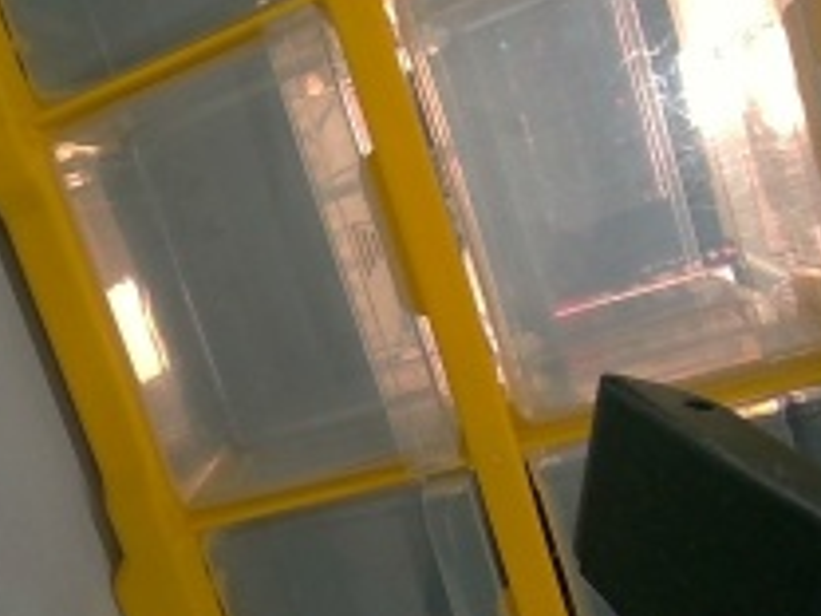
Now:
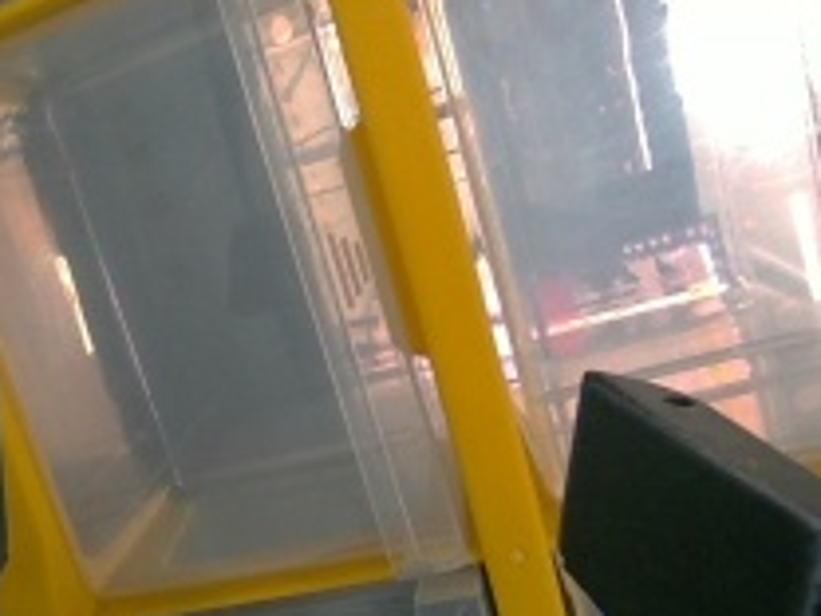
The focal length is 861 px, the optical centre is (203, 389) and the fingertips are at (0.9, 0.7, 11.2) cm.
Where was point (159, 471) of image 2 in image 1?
[223, 431]
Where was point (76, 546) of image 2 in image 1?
[170, 472]
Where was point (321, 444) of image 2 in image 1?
[353, 403]
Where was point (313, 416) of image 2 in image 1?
[347, 382]
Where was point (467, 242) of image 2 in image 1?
[455, 239]
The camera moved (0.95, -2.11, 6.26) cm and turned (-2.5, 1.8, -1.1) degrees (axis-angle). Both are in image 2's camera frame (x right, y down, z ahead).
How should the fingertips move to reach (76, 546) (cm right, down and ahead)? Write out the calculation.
Match in image 1: (170, 472)
Lens distortion: small
Without the rotation = (170, 472) rotated by (2.5, -1.8, 1.1) degrees = (142, 433)
Disparity in y = 433 - 546 = -113 px
Pixels from centre = 433 - 389 = 44 px
Depth = (focal length × move down - pixels from centre × move ahead) / disparity = (861 × (-2.11) - 44 × 6.26) / (-113) = (-1816.71 - 275.44) / (-113) = -2092.15 / (-113) = 18.5 cm
Right of the camera = (x - centre x) × depth / focal length = (76 - 203) × 18.5 / 861 = -2.7 cm
Down from the camera = (y - centre y) × depth / focal length = (546 - 389) × 18.5 / 861 = 3.4 cm
Offset = (right, down, depth) - fingertips = (-2.7, 3.4, 18.5) - (0.9, 0.7, 11.2) = (-3.6, 2.7, 7.3) cm
Would closing now pinch that exact spot? no
